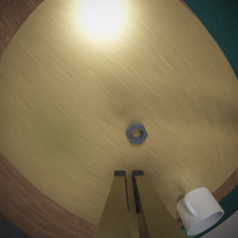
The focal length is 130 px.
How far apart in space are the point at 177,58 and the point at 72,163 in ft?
0.738

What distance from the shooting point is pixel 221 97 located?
6.40 inches

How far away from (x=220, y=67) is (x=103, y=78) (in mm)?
193

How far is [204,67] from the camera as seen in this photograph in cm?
15.2

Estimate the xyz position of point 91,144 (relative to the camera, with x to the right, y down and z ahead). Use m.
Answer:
(-0.040, 0.037, 0.179)

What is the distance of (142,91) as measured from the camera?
16.1cm

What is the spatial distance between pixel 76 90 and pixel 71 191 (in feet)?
0.611

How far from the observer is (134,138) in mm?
170

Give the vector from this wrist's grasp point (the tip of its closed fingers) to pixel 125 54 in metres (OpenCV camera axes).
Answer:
(0.001, -0.126, 0.057)

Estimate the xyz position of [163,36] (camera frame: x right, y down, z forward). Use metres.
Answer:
(0.062, -0.115, 0.142)

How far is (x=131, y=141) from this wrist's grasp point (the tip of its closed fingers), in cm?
7.3

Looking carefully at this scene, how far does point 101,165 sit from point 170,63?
0.182 m

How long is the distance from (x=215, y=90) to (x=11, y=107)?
1.126ft

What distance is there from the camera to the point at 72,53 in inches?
5.81

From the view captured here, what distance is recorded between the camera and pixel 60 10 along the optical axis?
128 mm

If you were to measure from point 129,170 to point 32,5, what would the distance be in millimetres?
338

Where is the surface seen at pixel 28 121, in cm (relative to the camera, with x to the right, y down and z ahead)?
(-14.6, 0.4, 16.9)

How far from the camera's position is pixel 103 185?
19.8 cm

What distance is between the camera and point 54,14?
0.129 meters

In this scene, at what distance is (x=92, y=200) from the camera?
209mm
